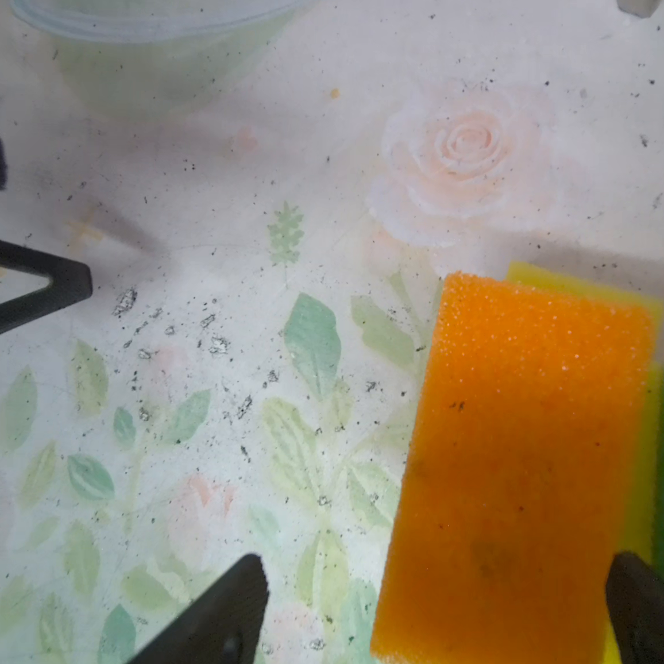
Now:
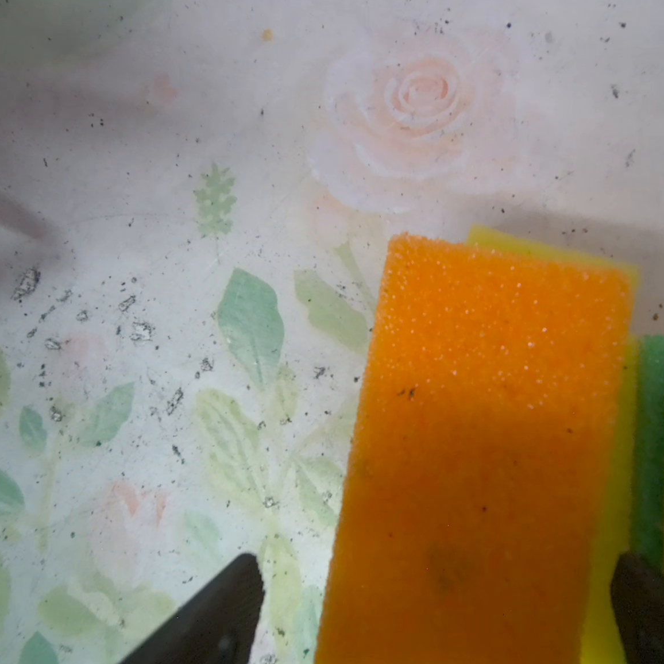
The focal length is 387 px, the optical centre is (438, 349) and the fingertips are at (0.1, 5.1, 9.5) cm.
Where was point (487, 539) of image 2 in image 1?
[524, 535]
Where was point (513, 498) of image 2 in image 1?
[547, 500]
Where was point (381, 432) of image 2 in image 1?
[435, 438]
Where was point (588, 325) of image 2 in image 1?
[615, 354]
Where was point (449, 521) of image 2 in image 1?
[491, 518]
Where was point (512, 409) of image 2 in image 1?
[547, 423]
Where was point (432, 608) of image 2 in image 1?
[475, 592]
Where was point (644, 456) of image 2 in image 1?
out of view
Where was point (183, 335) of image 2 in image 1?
[254, 349]
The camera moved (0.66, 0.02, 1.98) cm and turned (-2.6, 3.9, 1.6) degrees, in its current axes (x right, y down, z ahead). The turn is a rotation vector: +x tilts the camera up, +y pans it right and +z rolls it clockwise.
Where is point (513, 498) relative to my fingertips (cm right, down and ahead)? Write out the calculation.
Match in image 1: (547, 500)
Lens distortion: small
With the camera's turn undone = (547, 500) rotated by (2.6, -3.9, -1.6) degrees = (521, 475)
Disparity in y = 475 - 498 = -23 px
Pixels from centre = 475 - 349 = 126 px
Depth = (focal length * move down - pixels from centre * move ahead) / disparity = (387 * 0.02 - 126 * 1.98) / (-23) = (7.74 - 249.48) / (-23) = -241.74 / (-23) = 10.5 cm
Right of the camera ≈ 2.0 cm
Down from the camera ≈ 3.8 cm
From the fingertips = (right, down, depth) - fingertips = (2.0, 3.8, 10.5) - (0.1, 5.1, 9.5) = (1.9, -1.3, 1.0) cm
If I closed now, would that point be between the fingertips? maybe
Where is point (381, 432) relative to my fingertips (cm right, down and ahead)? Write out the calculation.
Match in image 1: (435, 438)
Lens distortion: small
With the camera's turn undone = (435, 438) rotated by (2.6, -3.9, -1.6) degrees = (411, 420)
Disparity in x = 411 - 381 = 30 px
Pixels from centre = 411 - 438 = -27 px
Depth = (focal length * move right - pixels from centre * move ahead) / disparity = (387 * 0.66 - (-27) * 1.98) / 30 = (255.42 - (-53.46)) / 30 = 308.88 / 30 = 10.3 cm
Right of the camera ≈ -1.5 cm
Down from the camera ≈ 2.0 cm
From the fingertips = (right, down, depth) - fingertips = (-1.5, 2.0, 10.3) - (0.1, 5.1, 9.5) = (-1.6, -3.1, 0.8) cm
If I closed now, would that point be between the fingertips? no
